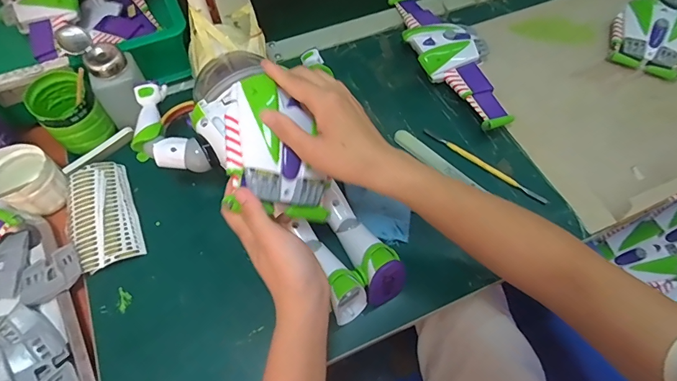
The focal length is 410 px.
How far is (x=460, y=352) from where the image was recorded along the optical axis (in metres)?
0.525

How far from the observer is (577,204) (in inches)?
18.91

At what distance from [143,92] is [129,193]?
11.9 centimetres

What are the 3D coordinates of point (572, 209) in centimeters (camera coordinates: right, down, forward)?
(27.4, 2.2, 47.9)

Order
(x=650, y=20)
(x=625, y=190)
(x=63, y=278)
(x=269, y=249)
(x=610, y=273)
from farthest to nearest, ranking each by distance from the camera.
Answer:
1. (x=650, y=20)
2. (x=625, y=190)
3. (x=63, y=278)
4. (x=610, y=273)
5. (x=269, y=249)

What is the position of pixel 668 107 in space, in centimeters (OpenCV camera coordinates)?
(44.2, -11.2, 54.9)

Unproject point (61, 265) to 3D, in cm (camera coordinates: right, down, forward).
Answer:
(-29.0, 7.9, 43.0)

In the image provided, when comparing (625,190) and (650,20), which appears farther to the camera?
(650,20)

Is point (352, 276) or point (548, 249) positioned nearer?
point (548, 249)

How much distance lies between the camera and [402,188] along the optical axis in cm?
33.5

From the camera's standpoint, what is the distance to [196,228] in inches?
18.18

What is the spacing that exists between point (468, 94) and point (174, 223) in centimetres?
39.4

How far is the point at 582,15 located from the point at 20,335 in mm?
840

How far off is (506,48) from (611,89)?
15.2 cm

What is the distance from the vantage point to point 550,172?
1.649 ft

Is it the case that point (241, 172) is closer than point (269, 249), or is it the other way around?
point (269, 249)

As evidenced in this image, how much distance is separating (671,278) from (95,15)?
3.095ft

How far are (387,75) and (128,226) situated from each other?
1.254ft

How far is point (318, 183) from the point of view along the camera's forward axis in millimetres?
369

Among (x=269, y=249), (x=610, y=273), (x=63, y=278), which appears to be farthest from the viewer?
(x=63, y=278)

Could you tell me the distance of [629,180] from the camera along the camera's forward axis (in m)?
0.497

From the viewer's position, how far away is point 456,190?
13.56 inches

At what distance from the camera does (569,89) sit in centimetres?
55.9
